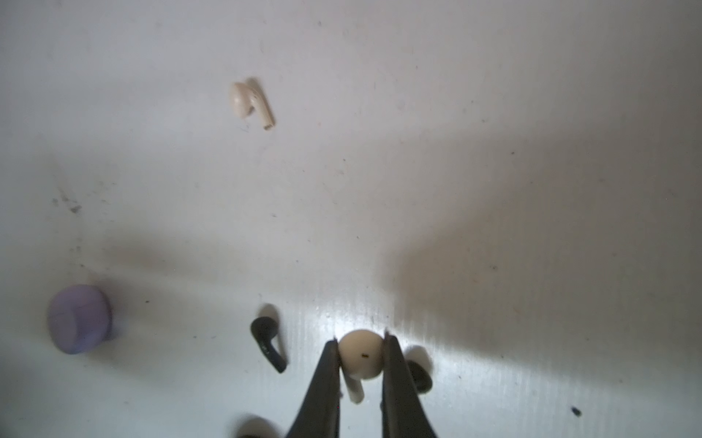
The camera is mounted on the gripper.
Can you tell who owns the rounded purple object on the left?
No, I can't tell who owns it from the photo.
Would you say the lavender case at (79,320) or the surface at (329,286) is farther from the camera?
the lavender case at (79,320)
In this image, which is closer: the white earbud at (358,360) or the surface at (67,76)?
the white earbud at (358,360)
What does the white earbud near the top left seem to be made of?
It seems to be made of smooth plastic.
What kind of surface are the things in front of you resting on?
A scuffed, whitish flat surface
